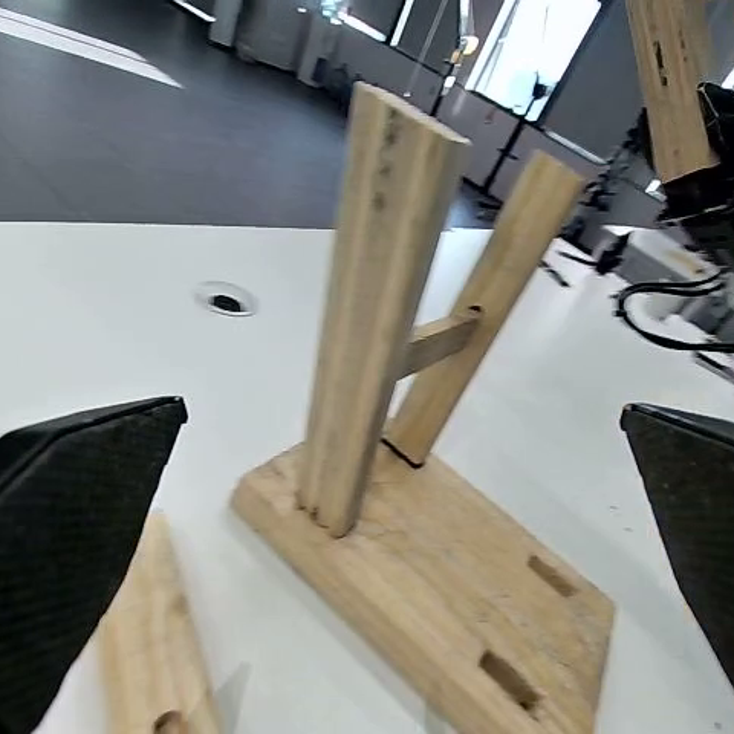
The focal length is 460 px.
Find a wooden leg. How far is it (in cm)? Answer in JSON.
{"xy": [534, 213], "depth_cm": 25.2}
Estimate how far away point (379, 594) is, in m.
0.25
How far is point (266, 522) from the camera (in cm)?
26.8
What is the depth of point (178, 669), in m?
0.19
